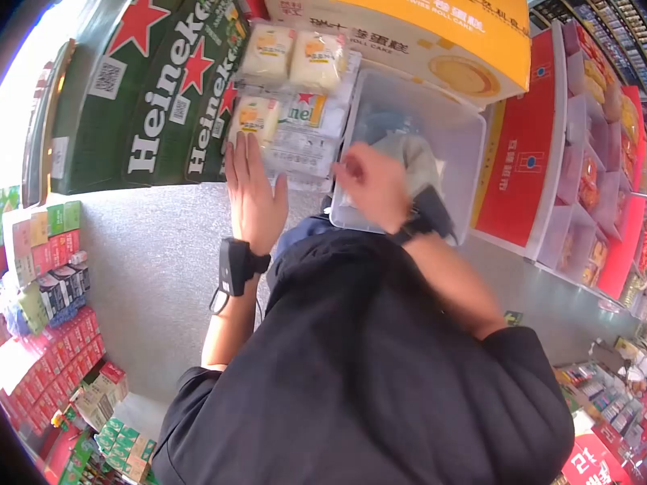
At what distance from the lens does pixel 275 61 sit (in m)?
0.285

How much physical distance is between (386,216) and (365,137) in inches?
11.26

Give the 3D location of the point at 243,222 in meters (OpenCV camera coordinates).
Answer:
(-0.107, -0.026, 0.320)

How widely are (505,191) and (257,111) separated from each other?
134.6 centimetres

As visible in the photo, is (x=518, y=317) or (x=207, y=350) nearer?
(x=207, y=350)

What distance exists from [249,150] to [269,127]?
0.059 meters

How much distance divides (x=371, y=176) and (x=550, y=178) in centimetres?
106.0

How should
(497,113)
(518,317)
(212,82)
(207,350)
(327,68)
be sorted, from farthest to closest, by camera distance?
(518,317) > (497,113) > (207,350) > (327,68) > (212,82)

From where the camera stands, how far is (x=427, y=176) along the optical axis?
45.3cm

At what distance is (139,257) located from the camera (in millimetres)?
1563

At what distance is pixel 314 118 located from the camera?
1.198 ft

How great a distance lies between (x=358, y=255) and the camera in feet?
1.352

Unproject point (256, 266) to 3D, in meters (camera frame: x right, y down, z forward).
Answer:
(-0.088, 0.031, 0.316)

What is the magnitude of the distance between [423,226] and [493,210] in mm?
1227

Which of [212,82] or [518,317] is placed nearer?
[212,82]

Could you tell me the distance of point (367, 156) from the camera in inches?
12.40

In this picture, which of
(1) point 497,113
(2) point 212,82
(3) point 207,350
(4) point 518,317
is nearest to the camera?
(2) point 212,82

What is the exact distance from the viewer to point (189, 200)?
1.476 m

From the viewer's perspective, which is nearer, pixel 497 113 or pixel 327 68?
pixel 327 68

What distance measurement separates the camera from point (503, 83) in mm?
257

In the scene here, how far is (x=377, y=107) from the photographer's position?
52.7 cm

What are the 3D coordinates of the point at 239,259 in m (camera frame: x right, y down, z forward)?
(-0.099, 0.019, 0.279)

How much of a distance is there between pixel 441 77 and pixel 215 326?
0.561 metres
